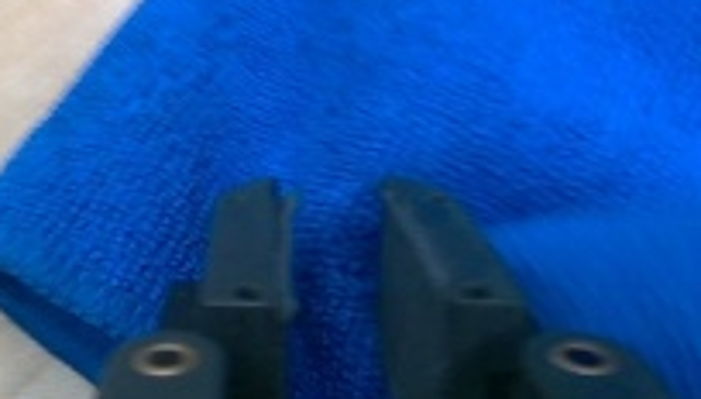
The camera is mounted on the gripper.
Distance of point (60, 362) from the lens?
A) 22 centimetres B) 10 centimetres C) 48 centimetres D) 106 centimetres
B
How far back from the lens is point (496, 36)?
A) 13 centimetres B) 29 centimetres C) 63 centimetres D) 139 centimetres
A
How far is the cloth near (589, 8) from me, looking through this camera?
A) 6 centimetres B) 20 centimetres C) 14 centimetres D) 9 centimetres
C
